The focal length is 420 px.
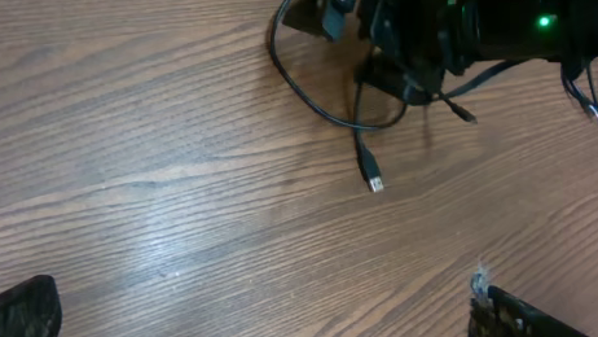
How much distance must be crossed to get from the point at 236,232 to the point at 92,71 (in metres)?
0.178

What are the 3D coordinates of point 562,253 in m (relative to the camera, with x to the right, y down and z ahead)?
(0.300, 0.096, 0.500)

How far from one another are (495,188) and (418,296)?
162 mm

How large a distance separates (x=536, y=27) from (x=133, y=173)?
291 mm

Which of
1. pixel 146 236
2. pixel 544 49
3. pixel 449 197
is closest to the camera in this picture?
pixel 544 49

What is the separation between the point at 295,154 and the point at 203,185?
0.091 meters

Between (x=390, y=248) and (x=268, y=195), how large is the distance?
5.13 inches

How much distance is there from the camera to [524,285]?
1.528ft

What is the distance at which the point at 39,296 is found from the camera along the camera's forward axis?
3.29 inches

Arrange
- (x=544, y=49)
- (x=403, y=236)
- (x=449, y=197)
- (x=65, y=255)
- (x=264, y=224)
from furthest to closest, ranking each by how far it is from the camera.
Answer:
(x=449, y=197)
(x=403, y=236)
(x=264, y=224)
(x=65, y=255)
(x=544, y=49)

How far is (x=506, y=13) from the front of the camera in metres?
0.250

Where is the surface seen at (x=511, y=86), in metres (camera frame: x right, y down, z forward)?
(0.265, -0.103, 0.537)

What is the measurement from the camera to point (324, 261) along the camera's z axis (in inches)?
14.88

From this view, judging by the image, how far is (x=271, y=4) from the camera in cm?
42.0

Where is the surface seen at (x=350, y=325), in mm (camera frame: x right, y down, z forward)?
(44, 137, 374)

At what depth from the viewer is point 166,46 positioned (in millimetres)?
364

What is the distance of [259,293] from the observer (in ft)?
1.140

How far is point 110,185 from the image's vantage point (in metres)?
0.319

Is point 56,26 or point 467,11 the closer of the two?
point 467,11

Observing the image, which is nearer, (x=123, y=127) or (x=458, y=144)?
(x=123, y=127)

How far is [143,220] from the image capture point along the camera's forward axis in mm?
323

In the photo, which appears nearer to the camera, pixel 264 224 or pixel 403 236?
pixel 264 224

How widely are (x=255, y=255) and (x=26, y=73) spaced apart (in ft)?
0.766
